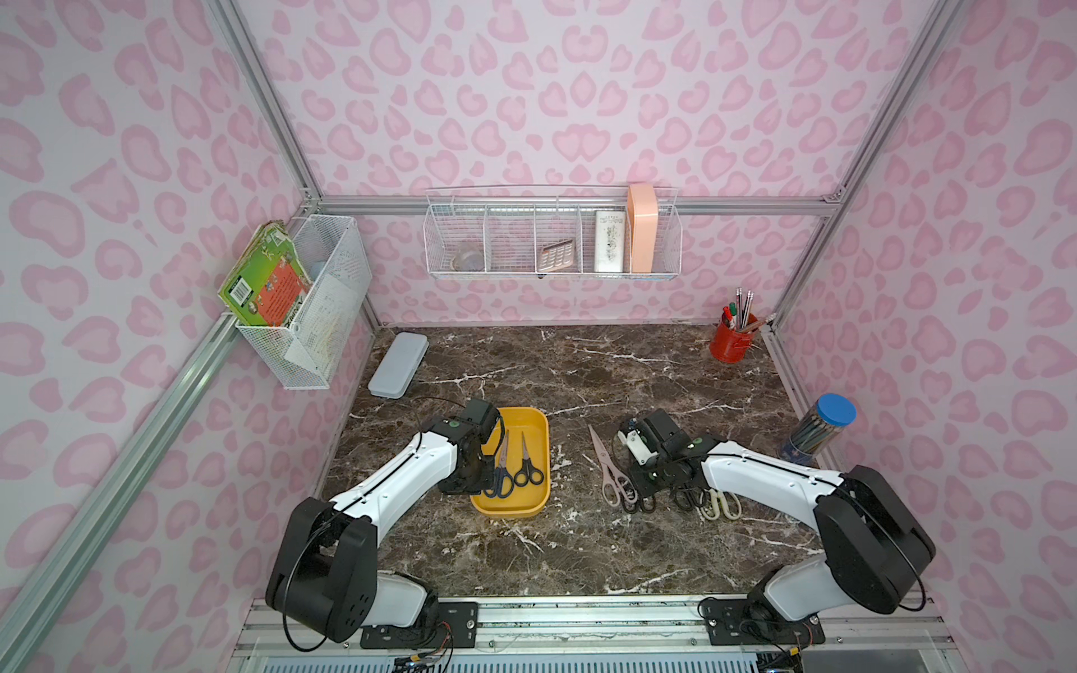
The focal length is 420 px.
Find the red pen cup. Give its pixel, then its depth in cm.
(727, 344), 112.3 cm
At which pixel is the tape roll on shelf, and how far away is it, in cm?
(466, 261), 94.6 cm
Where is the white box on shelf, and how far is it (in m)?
(610, 224), 0.935 m
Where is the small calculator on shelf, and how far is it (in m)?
(558, 255), 0.963 m
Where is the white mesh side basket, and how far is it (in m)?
(335, 254), 0.822 m
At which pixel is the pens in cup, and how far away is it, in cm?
(736, 315), 110.4 cm
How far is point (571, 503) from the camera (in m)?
0.897
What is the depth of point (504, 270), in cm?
112.4
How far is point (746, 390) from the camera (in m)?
1.084
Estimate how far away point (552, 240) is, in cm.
103.0
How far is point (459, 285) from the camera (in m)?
1.178
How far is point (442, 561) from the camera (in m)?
0.825
